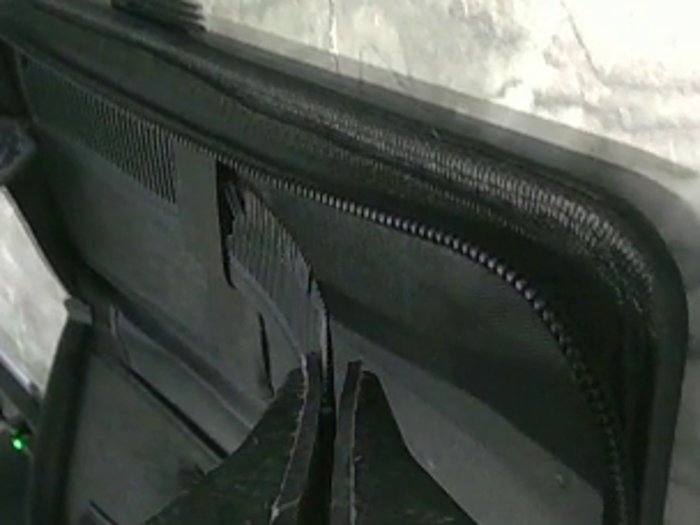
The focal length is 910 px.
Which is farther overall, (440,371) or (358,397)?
(440,371)

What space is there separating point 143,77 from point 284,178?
0.048m

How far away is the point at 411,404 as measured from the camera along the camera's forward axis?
168 millimetres

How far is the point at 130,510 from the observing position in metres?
0.350

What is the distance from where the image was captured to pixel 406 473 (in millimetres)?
97

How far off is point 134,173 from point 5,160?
6.7cm

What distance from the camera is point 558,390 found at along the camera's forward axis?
0.132 metres

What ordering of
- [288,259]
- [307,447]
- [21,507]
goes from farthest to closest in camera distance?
[21,507]
[288,259]
[307,447]

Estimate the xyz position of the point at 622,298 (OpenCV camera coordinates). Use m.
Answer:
(0.035, 0.005, 0.117)

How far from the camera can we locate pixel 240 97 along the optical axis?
16.6 centimetres

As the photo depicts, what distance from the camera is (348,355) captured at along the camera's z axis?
0.583 feet

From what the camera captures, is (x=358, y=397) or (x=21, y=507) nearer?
(x=358, y=397)

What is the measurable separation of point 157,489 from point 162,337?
8.3 centimetres

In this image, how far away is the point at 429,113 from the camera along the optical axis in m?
0.145

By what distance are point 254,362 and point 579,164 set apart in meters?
0.112

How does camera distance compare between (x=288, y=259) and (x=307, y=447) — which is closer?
(x=307, y=447)

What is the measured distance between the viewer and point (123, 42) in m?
0.193

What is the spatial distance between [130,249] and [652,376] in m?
0.164

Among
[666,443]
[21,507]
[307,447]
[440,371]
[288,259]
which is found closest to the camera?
[307,447]

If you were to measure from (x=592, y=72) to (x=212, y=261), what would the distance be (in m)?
0.112

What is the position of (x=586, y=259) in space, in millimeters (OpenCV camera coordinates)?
(31, 0, 118)

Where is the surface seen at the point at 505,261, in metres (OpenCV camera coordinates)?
(0.022, 0.000, 0.129)

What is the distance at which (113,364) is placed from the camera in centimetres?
30.2
